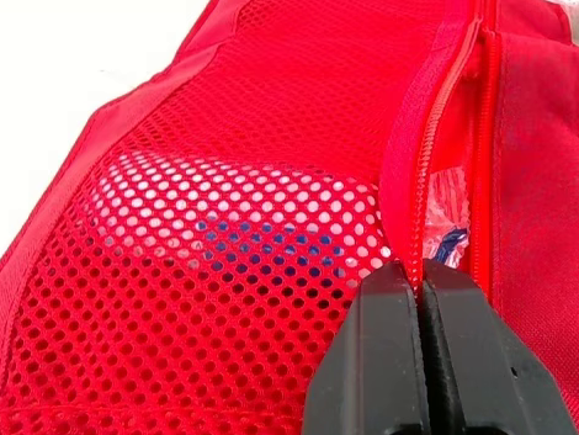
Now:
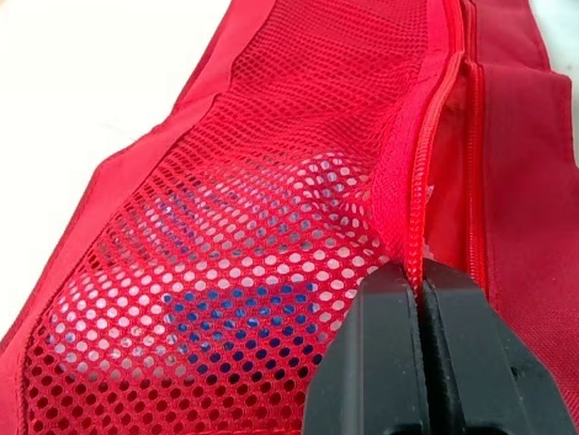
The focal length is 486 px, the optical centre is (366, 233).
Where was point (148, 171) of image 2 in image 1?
[152, 114]
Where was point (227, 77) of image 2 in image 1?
[232, 26]
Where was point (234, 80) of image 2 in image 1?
[240, 31]
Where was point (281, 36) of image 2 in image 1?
out of view
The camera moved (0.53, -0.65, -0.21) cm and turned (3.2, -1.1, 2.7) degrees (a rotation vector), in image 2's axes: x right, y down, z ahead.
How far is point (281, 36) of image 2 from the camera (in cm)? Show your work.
Same point in image 1: out of view, so can't triangulate
Estimated depth ~ 22.2 cm
